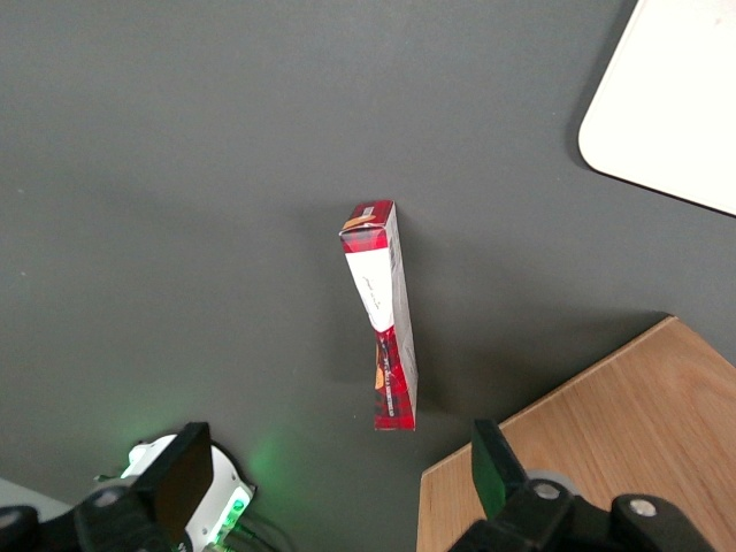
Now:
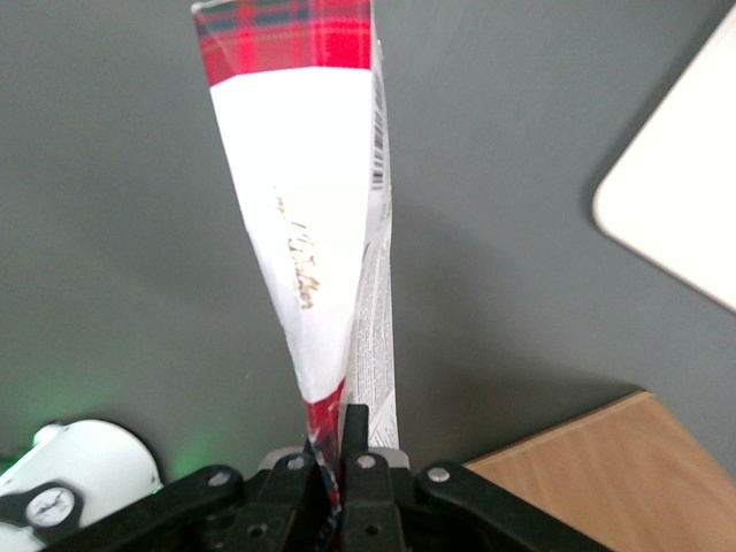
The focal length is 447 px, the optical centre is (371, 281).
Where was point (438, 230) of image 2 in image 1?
[436, 203]
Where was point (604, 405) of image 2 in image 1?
[633, 336]
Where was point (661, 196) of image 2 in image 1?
[645, 122]
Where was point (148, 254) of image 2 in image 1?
[186, 279]
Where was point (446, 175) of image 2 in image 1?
[432, 150]
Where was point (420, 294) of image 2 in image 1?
[432, 266]
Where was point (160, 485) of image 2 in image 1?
[241, 481]
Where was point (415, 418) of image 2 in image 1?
[454, 381]
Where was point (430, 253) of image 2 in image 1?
[433, 226]
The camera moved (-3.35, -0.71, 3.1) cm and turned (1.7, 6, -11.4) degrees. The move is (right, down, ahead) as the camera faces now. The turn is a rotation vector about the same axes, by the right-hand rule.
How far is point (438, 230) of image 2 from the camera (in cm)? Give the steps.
Same point in image 1: (436, 203)
Lens distortion: small
Corrected for the turn = (436, 203) rotated by (-1.7, -6, 11.4) degrees = (401, 227)
Disparity in x = 401 - 438 = -37 px
Pixels from centre = 401 - 371 = 30 px
Depth = (focal length * move right - pixels from centre * move ahead) / disparity = (447 * (-3.35) - 30 * 3.1) / (-37) = (-1497.45 - 93) / (-37) = -1590.45 / (-37) = 43.0 cm
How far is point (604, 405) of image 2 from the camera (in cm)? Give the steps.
Same point in image 1: (633, 336)
Lens distortion: small
Corrected for the turn = (633, 336) rotated by (-1.7, -6, 11.4) degrees = (559, 390)
Disparity in x = 559 - 604 = -45 px
Pixels from centre = 559 - 371 = 188 px
Depth = (focal length * move right - pixels from centre * move ahead) / disparity = (447 * (-3.35) - 188 * 3.1) / (-45) = (-1497.45 - 582.8) / (-45) = -2080.25 / (-45) = 46.2 cm
